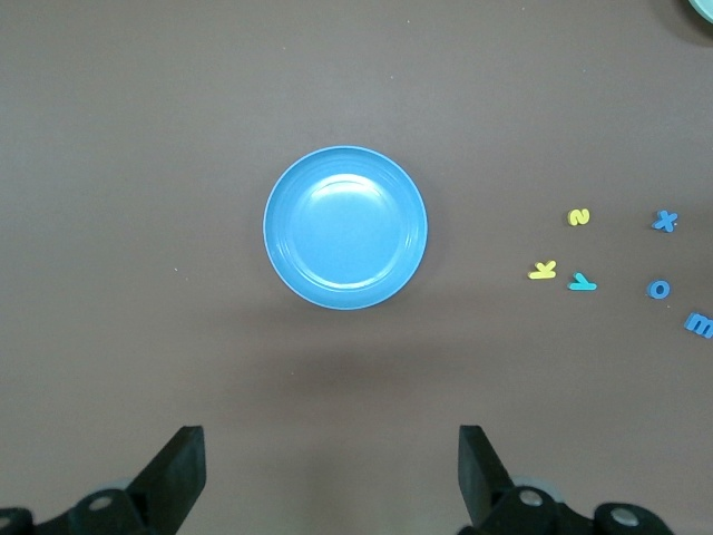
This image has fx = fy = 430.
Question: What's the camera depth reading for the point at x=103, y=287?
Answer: 55.3 centimeters

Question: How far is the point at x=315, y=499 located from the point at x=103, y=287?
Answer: 40.8 centimeters

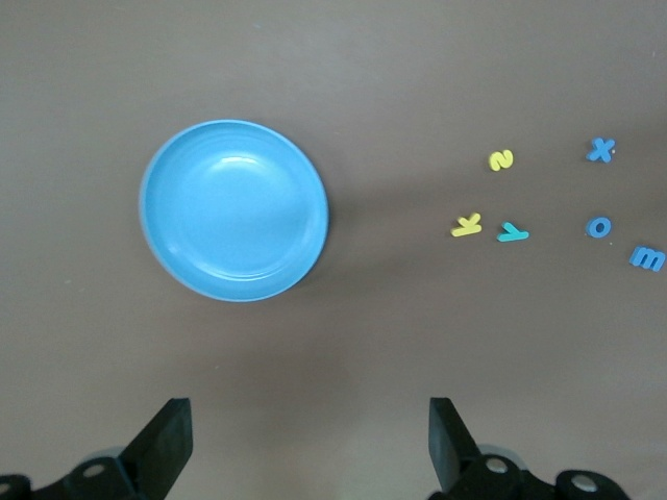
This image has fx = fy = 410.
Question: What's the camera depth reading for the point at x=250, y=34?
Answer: 40.1 centimeters

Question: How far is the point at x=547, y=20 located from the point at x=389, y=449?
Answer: 54.8 centimeters

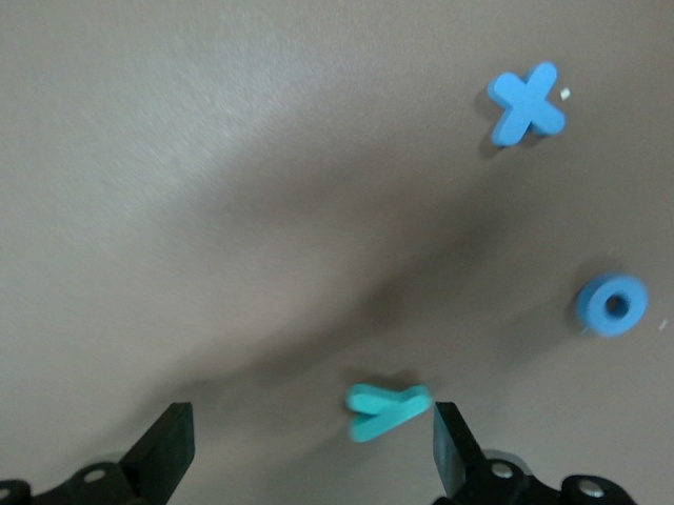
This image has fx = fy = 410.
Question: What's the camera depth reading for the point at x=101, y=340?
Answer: 15.7 centimeters

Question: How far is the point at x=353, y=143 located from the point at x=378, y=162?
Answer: 1.1 centimeters

